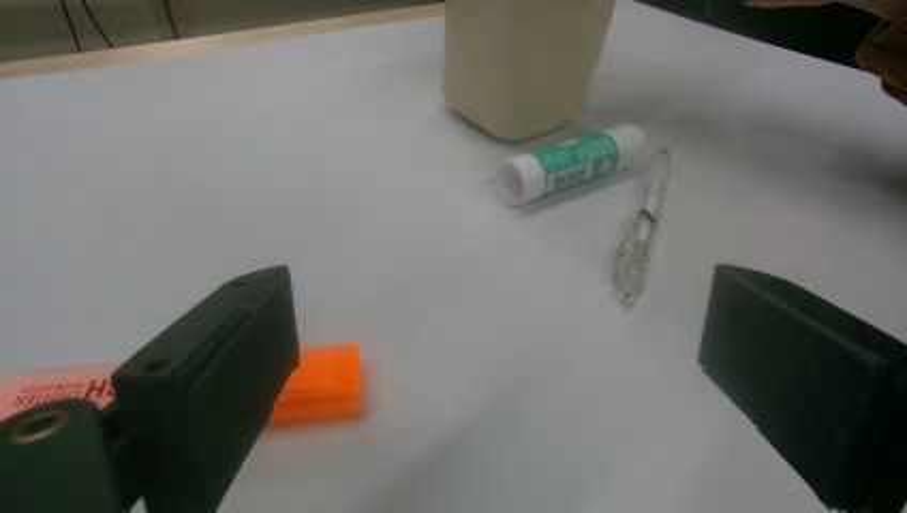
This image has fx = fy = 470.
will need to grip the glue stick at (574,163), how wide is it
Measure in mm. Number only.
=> 24
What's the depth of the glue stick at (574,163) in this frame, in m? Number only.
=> 0.255
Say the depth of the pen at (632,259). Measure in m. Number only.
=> 0.223
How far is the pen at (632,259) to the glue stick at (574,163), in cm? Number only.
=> 6.4
